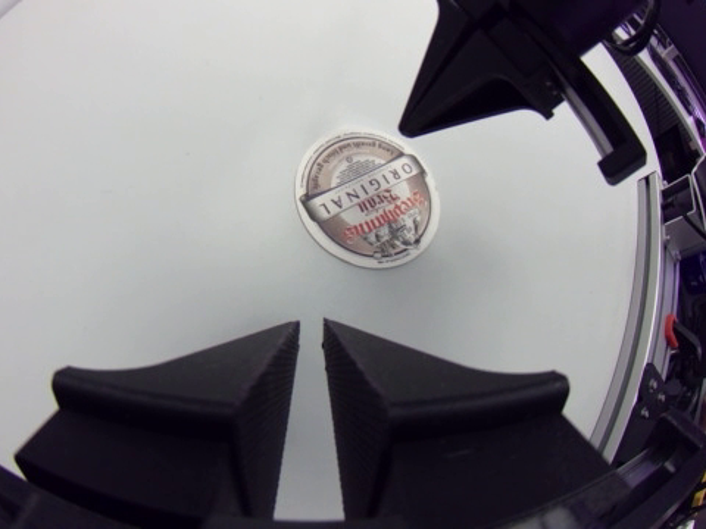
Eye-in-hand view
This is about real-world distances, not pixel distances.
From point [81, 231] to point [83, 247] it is 1.1 centimeters.
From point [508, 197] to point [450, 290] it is 10.0 centimeters.
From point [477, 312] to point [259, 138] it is 19.1 centimeters.
